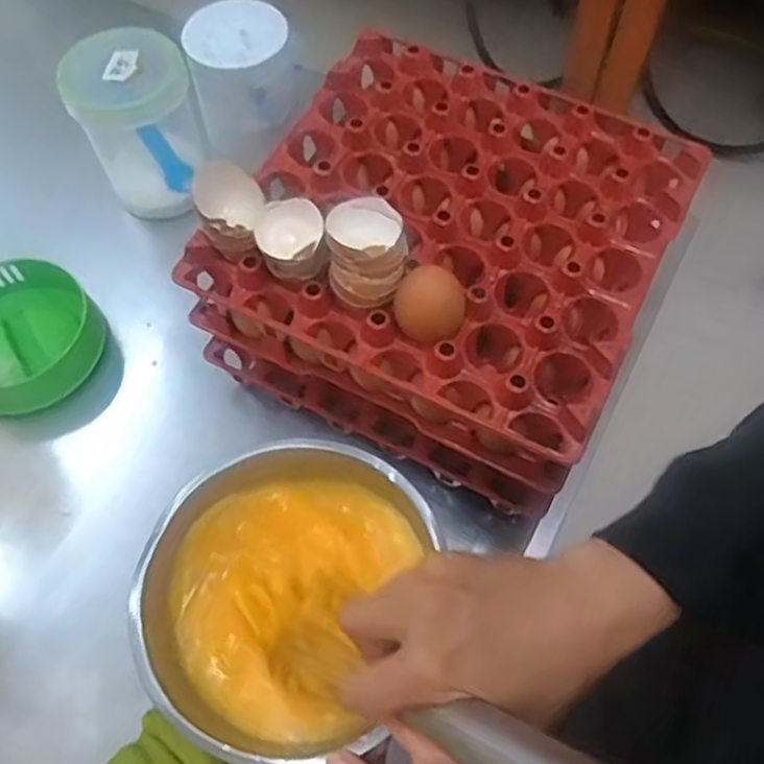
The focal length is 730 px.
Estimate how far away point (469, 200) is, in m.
0.496
